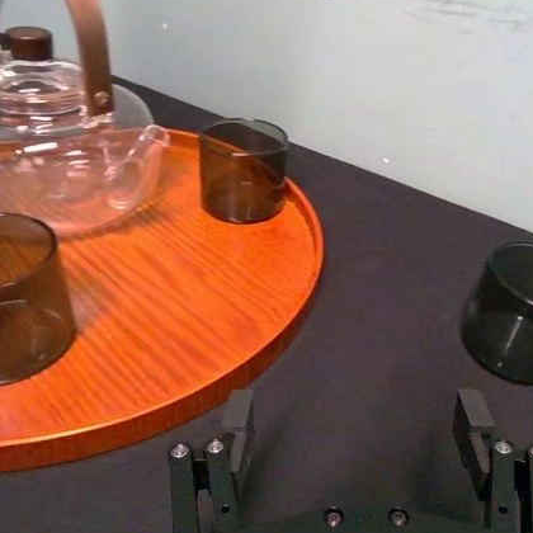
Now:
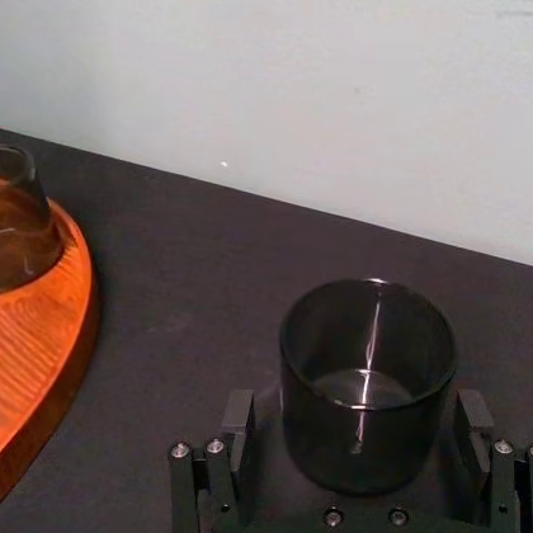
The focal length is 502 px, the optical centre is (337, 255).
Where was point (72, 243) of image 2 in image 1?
[289, 198]
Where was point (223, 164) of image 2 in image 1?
[385, 160]
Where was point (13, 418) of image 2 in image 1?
[287, 301]
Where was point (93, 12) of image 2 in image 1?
[314, 32]
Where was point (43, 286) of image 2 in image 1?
[275, 224]
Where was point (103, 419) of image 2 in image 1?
[338, 313]
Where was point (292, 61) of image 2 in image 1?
[468, 90]
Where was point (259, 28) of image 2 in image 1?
[448, 63]
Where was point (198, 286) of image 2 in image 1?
[381, 243]
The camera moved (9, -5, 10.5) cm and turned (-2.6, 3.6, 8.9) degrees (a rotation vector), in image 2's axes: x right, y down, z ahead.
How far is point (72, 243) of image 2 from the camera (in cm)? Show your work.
Match in image 1: (289, 198)
Lens distortion: small
Without the rotation = (289, 198) rotated by (2.6, -3.6, -8.9) degrees = (246, 185)
Shift in x = 246 − 72 = 174 px
Pixels from centre = 246 − 337 = -91 px
Depth = (focal length × move right − pixels from centre × move ahead) / shift = (502 × 9 − (-91) × 10.5) / 174 = (4518 − (-955.5)) / 174 = 5473.5 / 174 = 31.5 cm
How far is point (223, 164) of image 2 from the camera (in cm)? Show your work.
Match in image 1: (385, 160)
Lens distortion: small
Without the rotation = (385, 160) rotated by (2.6, -3.6, -8.9) degrees = (337, 133)
Shift in x = 337 − 223 = 114 px
Pixels from centre = 337 − 337 = 0 px
Depth = (focal length × move right − pixels from centre × move ahead) / shift = (502 × 9 − 0 × 10.5) / 114 = (4518 − 0) / 114 = 4518 / 114 = 39.6 cm
